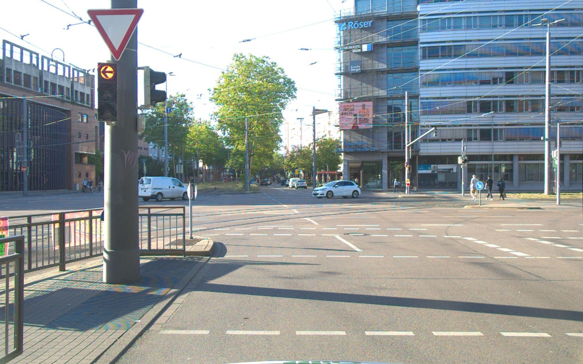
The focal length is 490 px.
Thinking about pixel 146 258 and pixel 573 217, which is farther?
pixel 573 217

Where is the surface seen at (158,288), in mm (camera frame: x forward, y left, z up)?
(7011, 1967, -1485)

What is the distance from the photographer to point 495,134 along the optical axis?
62.2 metres

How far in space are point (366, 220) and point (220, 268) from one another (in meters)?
10.8

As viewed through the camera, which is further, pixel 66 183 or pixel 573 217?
pixel 66 183

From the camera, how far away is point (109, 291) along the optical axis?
22.6 ft

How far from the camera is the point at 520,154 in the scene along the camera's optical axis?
198 feet

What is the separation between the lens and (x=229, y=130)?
2627 inches

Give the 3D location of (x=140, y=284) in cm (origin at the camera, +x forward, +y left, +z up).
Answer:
(722, 230, -148)

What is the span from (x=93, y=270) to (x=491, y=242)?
9428 millimetres

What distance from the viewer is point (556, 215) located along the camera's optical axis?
20957 mm

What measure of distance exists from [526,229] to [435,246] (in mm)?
5802

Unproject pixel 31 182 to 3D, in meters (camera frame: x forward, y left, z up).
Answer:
(68.04, 36.76, -0.44)

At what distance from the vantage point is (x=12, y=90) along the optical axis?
225ft

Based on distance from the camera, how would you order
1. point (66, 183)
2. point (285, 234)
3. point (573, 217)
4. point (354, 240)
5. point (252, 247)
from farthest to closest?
point (66, 183) → point (573, 217) → point (285, 234) → point (354, 240) → point (252, 247)

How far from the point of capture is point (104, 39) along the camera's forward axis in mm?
6896

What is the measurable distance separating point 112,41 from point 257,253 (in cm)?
508

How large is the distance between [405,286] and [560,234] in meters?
9.64

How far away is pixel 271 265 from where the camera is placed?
8968 mm

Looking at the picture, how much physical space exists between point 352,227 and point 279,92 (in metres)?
51.7

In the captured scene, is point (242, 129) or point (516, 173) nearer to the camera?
point (516, 173)

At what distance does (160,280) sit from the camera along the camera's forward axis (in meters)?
7.56

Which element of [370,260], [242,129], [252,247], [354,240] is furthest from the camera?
[242,129]
